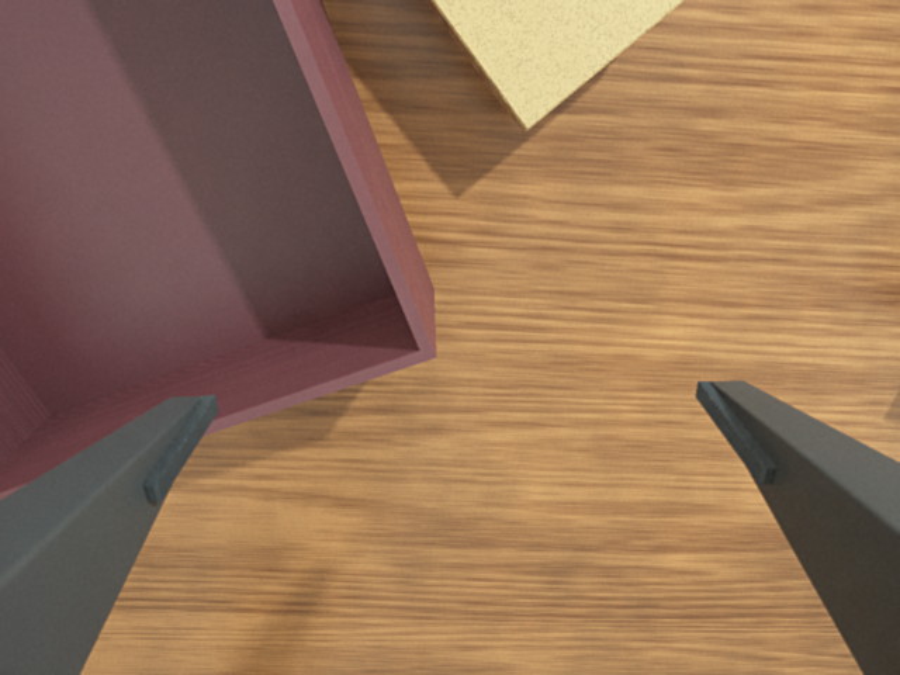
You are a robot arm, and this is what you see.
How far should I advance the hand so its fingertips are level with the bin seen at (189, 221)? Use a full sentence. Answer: Projected onto the approach axis, the distance from the fingertips to the bin seen at (189, 221) comes to 14.4 centimetres.
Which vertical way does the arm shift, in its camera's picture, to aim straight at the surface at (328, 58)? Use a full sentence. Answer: In the wrist camera image, pointing straight at the surface at (328, 58) requires the gripper to move up.
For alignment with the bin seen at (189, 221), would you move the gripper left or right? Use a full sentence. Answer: In this image, the bin seen at (189, 221) sits on the gripper's left.
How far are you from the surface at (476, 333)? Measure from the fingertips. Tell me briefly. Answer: The surface at (476, 333) sits 16.1 centimetres from the gripper's fingertips.
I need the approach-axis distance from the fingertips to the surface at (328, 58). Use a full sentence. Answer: Counting only the direction the gripper points, the surface at (328, 58) is ahead of the jaw tips by 10.7 centimetres.
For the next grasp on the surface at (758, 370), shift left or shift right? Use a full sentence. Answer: Compared with the jaws, the surface at (758, 370) is off to the right.
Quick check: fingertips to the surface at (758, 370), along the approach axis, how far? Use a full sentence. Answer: Ignoring sideways offset, the surface at (758, 370) is ahead of the fingertips along the tool axis by 15.5 centimetres.
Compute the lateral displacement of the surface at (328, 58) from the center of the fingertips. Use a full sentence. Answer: The lateral offset of the surface at (328, 58) from the gripper fingertips is 4.0 centimetres to the left.
